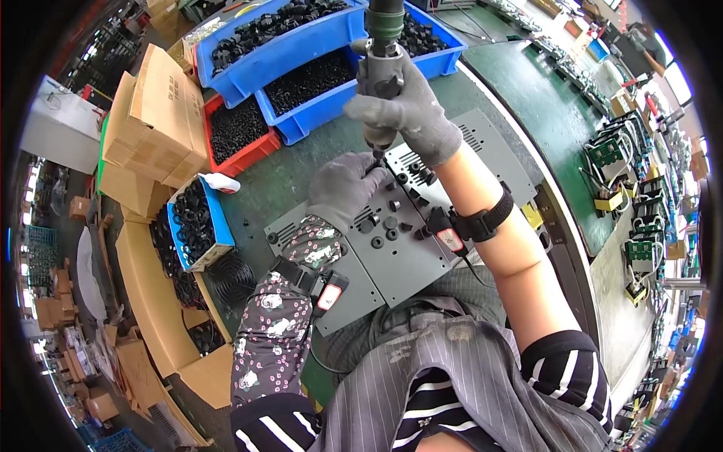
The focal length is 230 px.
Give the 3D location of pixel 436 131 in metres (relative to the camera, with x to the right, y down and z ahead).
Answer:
(0.067, -0.093, 0.191)

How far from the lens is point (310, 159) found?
381 millimetres

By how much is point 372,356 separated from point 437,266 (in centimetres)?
16.5

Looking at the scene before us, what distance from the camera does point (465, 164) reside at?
0.697 feet

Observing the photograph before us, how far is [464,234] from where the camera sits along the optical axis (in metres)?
0.27

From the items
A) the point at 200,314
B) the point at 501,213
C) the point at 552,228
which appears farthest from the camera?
the point at 200,314

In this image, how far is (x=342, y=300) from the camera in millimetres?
343

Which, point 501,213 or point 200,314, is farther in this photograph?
point 200,314

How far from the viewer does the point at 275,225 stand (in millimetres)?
365

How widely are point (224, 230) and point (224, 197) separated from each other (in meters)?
0.07

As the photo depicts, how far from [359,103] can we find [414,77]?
0.07 m

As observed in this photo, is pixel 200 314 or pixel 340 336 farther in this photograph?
pixel 200 314

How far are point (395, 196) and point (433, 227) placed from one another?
0.09 m

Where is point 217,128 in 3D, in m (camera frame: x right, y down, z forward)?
(-0.290, -0.208, 0.357)

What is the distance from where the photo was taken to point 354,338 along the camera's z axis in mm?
458

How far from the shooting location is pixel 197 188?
36.1cm

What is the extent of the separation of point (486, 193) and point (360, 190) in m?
0.16

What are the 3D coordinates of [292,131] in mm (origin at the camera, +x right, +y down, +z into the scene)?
(-120, -173, 354)

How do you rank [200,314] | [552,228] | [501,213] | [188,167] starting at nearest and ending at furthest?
[501,213] < [188,167] < [552,228] < [200,314]

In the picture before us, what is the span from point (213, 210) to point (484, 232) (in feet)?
1.35

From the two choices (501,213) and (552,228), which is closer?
(501,213)

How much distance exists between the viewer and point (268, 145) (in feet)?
1.16

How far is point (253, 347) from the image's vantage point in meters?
0.23
